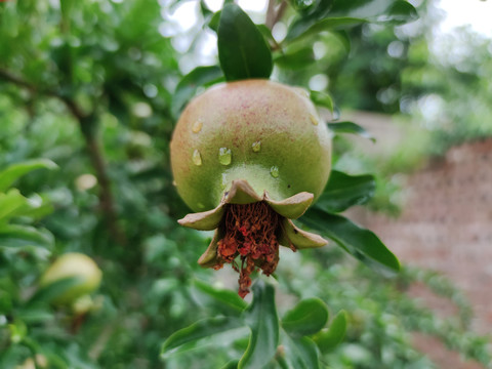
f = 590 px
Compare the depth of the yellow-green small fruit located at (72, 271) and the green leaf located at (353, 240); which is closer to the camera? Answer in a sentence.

In this photo, of the yellow-green small fruit located at (72, 271) and the green leaf located at (353, 240), the one closer to the camera is the green leaf.

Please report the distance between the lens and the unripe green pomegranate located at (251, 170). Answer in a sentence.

From the viewpoint of this photo, the unripe green pomegranate located at (251, 170) is 183 mm away.

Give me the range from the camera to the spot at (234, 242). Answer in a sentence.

The estimated depth of the spot at (234, 242) from the camera is 185 mm.

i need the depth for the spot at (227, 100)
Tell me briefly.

The spot at (227, 100) sits 187 mm from the camera.

